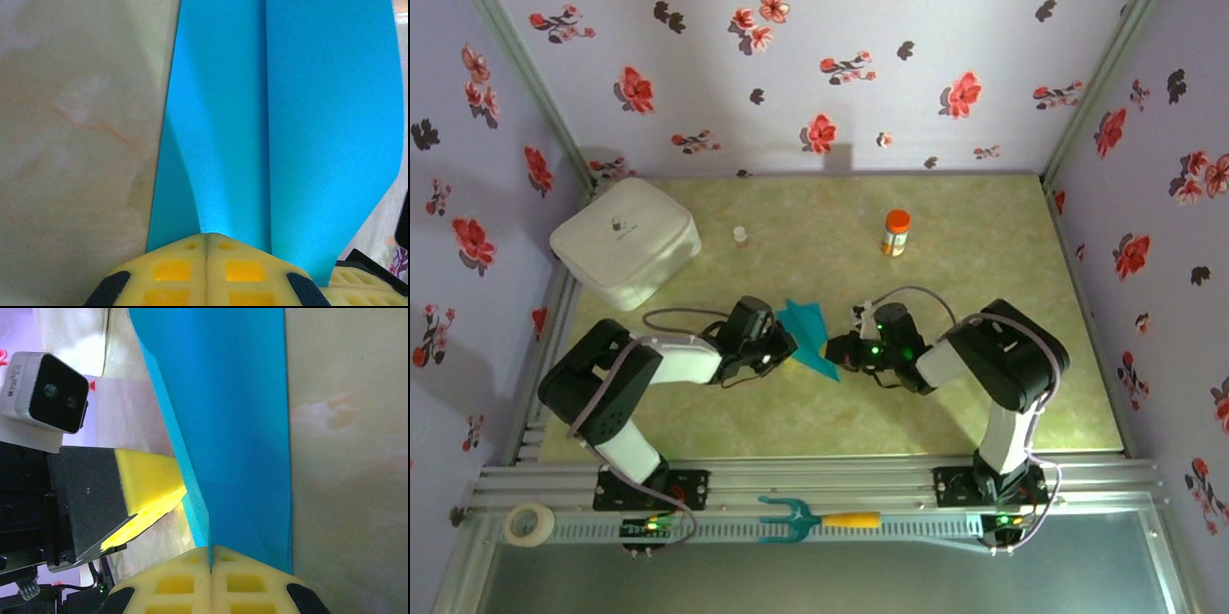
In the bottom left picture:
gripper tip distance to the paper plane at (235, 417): 54 millimeters
